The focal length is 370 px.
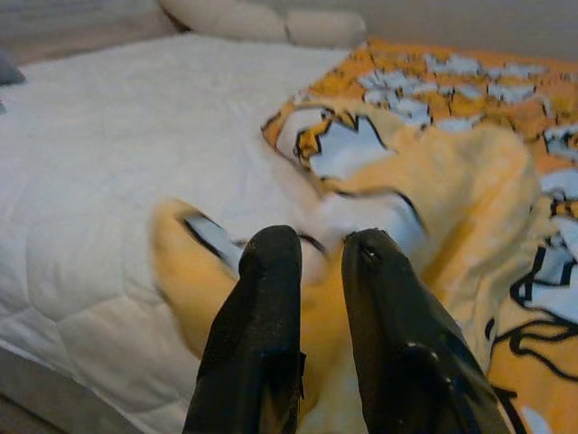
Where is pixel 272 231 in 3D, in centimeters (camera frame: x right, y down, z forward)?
(-0.5, 0.3, 9.5)

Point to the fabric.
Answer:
(361,173)

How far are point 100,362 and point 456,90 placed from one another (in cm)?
83.7

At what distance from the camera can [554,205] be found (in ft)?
1.373

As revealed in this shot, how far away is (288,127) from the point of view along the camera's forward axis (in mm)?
520

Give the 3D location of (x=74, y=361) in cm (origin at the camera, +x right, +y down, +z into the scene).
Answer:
(-21.2, 13.9, 35.5)

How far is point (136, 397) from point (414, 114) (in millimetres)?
619

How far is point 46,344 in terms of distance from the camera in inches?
14.56

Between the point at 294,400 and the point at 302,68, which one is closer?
the point at 294,400

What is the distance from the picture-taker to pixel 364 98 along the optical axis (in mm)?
758

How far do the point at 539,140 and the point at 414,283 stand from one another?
0.657 m

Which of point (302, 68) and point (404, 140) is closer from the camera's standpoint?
point (404, 140)

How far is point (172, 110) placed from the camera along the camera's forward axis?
696 millimetres

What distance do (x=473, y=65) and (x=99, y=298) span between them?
3.554 feet

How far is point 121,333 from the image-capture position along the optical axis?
13.46 inches

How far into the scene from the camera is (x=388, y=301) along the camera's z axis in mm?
68

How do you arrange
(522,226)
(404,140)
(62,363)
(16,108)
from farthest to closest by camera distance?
(16,108)
(404,140)
(62,363)
(522,226)

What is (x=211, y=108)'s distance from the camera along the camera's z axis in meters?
0.707
